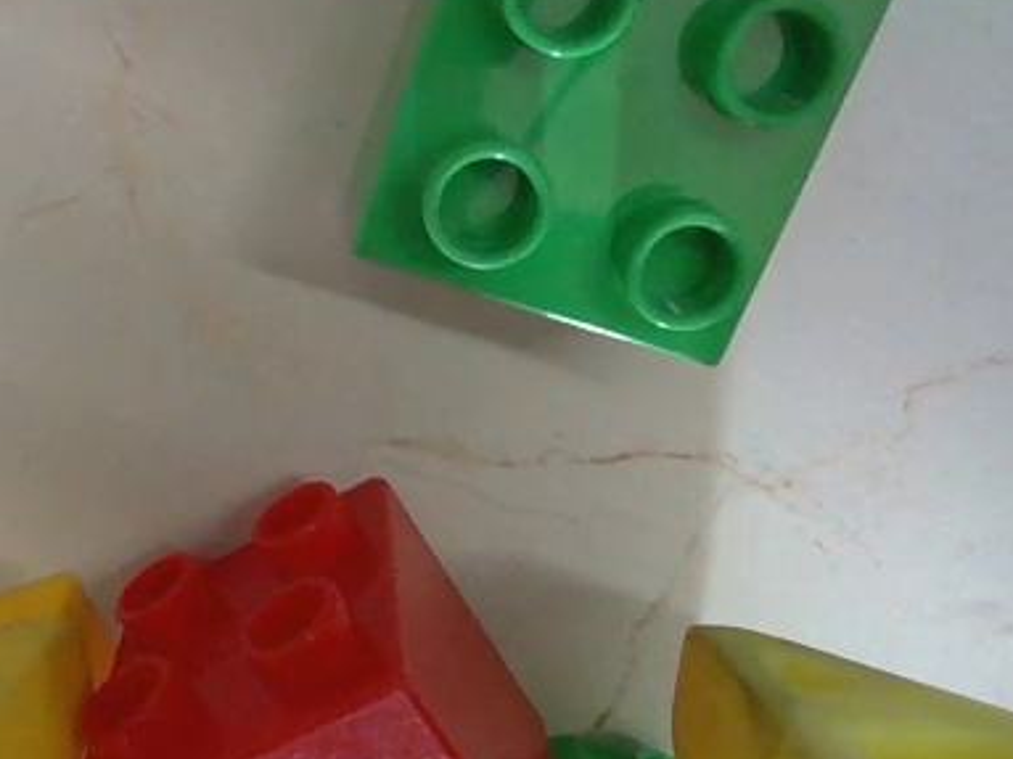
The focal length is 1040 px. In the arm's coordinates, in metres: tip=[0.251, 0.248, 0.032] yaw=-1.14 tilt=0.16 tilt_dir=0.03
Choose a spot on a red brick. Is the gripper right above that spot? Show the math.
Red brick: at (300, 728)
Where the gripper would land: (388, 673)
Gap right in the picture: about -0.008 m
Gap up in the picture: about 0.005 m, ignoring height (the point only appears below the landing spot because of the viewpoint)
Picture right, in the arm's axes = (cos(yaw), sin(yaw)) = (cos(-1.14), sin(-1.14)) = (0.418, -0.909)
Picture up, in the arm's axes = (-sin(yaw), cos(yaw)) = (0.909, 0.418)
Move = gap right * picture right + gap up * picture up = -0.008 * (0.418, -0.909) + 0.005 * (0.909, 0.418) = (0.001, 0.009) m
Goal = tip + move = (0.251, 0.248) + (0.001, 0.009) = (0.252, 0.257) m
Distance to move = sqrt(0.001^2 + 0.009^2) = 0.009 m
Lined up (within 0.02 m)? 0.009 < 0.02, so yes
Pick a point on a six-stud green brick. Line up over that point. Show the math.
Six-stud green brick: at (670, 38)
Where the gripper would land: (388, 673)
Gap right in the picture: about 0.019 m
Gap up in the picture: about 0.056 m
Picture right, in the arm's axes = (cos(yaw), sin(yaw)) = (cos(-1.14), sin(-1.14)) = (0.418, -0.909)
Picture up, in the arm's axes = (-sin(yaw), cos(yaw)) = (0.909, 0.418)
Move = gap right * picture right + gap up * picture up = 0.019 * (0.418, -0.909) + 0.056 * (0.909, 0.418) = (0.059, 0.006) m
Goal = tip + move = (0.251, 0.248) + (0.059, 0.006) = (0.310, 0.254) m
Distance to move = sqrt(0.059^2 + 0.006^2) = 0.059 m
Lined up to begin with (within 0.02 m)? 0.059 >= 0.02, so no
